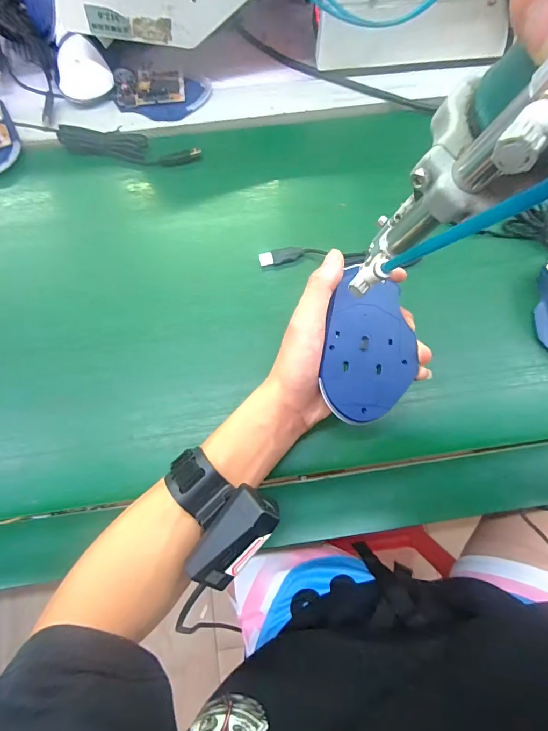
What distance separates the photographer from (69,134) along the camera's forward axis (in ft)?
1.420

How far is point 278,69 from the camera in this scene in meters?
0.481

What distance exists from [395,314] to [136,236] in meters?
0.291

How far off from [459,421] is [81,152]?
513 millimetres

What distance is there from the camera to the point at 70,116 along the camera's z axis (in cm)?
43.9

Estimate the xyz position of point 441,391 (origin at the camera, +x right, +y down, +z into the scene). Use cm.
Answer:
(16.8, 2.6, 37.2)

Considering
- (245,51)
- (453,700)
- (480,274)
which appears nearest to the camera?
(453,700)

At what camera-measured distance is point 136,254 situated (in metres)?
0.404

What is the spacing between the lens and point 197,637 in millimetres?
1009

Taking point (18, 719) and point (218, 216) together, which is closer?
point (18, 719)

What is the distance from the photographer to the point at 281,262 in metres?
0.389

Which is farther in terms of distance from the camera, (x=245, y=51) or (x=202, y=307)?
(x=245, y=51)

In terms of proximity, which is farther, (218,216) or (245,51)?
(245,51)

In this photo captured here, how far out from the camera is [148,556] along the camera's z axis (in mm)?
260

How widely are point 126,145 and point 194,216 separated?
0.117m

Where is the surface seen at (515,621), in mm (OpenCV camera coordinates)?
(235, 249, 361)

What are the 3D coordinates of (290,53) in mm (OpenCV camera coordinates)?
(22, -416, 494)

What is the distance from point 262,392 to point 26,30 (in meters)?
0.570

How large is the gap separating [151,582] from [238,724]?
0.108 meters

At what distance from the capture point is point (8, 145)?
438mm

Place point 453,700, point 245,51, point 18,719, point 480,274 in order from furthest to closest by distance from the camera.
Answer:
point 245,51 → point 480,274 → point 453,700 → point 18,719

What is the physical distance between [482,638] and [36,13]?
878 mm

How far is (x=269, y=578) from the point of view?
1.608 ft
